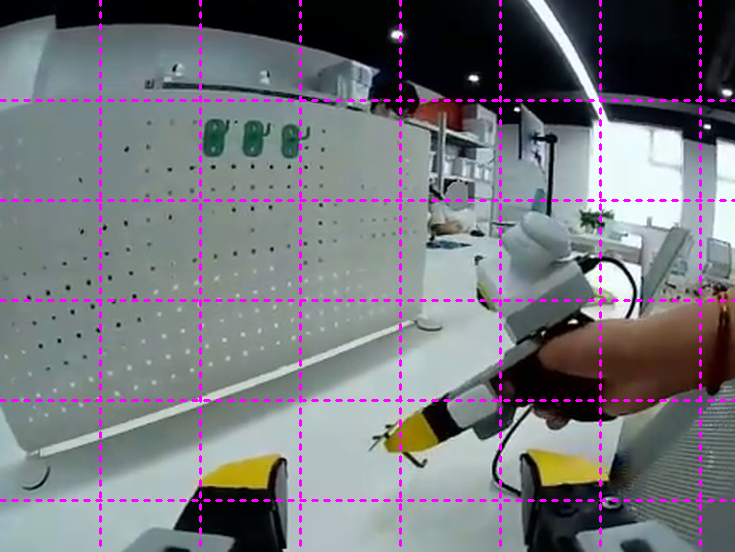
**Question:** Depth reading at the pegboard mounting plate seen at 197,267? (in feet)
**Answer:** 1.2

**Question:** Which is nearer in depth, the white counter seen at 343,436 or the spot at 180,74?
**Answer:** white counter seen at 343,436

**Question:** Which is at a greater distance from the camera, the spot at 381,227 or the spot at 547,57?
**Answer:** spot at 547,57

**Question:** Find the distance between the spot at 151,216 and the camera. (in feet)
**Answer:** 1.0

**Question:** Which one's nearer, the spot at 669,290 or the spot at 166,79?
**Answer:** spot at 166,79

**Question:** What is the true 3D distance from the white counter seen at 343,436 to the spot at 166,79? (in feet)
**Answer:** 7.4

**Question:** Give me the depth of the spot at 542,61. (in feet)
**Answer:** 10.8

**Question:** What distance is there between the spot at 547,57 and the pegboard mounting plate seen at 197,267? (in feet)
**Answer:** 15.0

